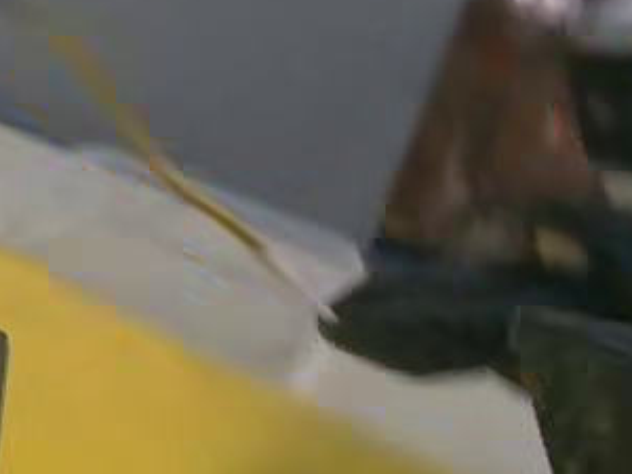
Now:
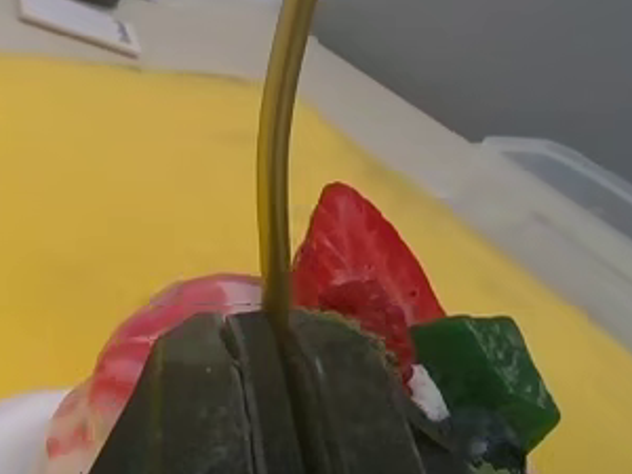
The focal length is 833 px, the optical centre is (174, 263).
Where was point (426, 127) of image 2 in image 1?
[13, 150]
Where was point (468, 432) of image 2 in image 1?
on the gripper
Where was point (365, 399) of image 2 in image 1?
on the gripper
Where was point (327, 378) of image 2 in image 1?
on the gripper
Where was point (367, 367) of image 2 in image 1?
on the gripper
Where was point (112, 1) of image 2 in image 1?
out of view
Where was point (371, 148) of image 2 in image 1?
out of view
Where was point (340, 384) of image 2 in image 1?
on the gripper
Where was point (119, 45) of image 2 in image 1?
out of view
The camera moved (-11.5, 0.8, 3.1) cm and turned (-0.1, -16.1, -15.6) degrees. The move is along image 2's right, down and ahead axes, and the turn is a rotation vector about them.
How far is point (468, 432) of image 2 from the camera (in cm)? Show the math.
In image 1: it moves with the camera, so can't triangulate
Depth ≈ 10.1 cm
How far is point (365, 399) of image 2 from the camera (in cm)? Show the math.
In image 1: it moves with the camera, so can't triangulate
Depth ≈ 7.1 cm
